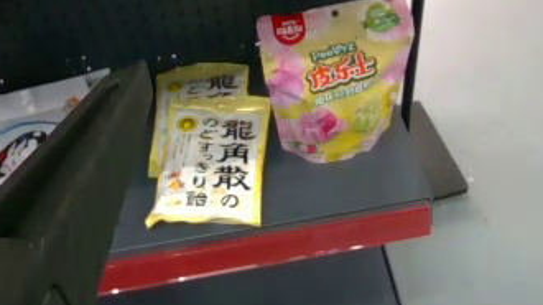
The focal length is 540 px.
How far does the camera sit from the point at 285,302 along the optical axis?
1.03 metres

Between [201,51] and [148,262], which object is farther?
[201,51]

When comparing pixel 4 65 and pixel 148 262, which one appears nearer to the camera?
pixel 148 262

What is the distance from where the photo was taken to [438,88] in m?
1.48

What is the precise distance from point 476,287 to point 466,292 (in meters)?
0.03

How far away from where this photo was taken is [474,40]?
1575mm

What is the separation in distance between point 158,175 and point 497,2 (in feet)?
4.56

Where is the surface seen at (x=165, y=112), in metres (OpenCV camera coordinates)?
(-0.140, -0.053, 0.744)

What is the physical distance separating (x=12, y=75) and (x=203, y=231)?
0.38m

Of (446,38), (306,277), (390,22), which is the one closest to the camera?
(390,22)

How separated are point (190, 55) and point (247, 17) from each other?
10.4 centimetres

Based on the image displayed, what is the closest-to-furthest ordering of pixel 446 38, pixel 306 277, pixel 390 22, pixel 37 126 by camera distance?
1. pixel 390 22
2. pixel 37 126
3. pixel 306 277
4. pixel 446 38

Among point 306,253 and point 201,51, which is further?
point 201,51

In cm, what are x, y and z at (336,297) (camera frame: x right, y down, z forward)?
(12.3, 26.5, 102.6)

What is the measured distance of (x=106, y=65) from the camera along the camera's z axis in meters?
0.80

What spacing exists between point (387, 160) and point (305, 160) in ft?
0.35

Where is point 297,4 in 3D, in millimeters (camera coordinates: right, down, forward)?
(38, -211, 765)

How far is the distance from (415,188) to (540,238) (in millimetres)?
696

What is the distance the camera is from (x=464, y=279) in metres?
1.16

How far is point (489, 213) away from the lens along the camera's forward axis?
124.3cm

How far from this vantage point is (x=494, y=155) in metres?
1.34

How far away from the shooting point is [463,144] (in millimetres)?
1364

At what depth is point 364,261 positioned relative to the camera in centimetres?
105.7
